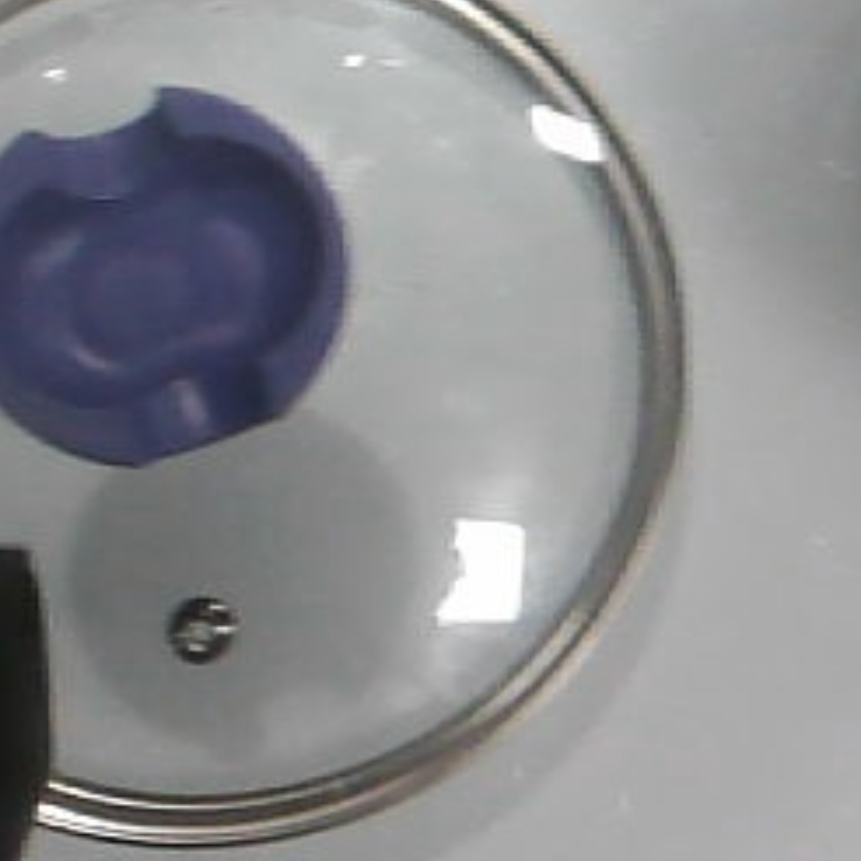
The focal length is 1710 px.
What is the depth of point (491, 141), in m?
0.331
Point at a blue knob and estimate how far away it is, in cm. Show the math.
Position in the image: (152, 271)
Edges: (101, 135), (202, 445)
Span in the image = sqrt((202 - 101)^2 + (445 - 135)^2) = 326 px
True span ≈ 5.3 cm
Depth = focal length * true span / span in the image = 1710 * 5.3 / 326 = 27.8 cm
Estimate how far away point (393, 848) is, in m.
0.294
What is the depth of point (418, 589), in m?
0.307
